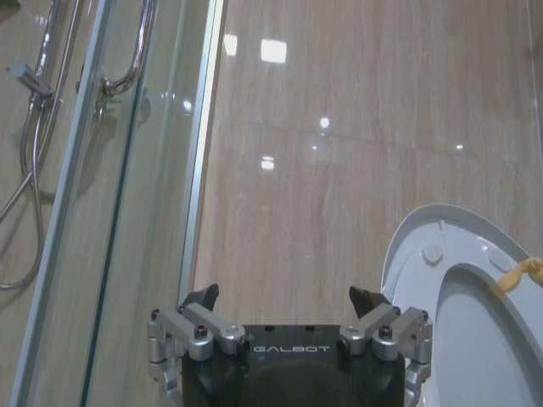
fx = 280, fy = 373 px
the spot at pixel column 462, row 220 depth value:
0.589 metres
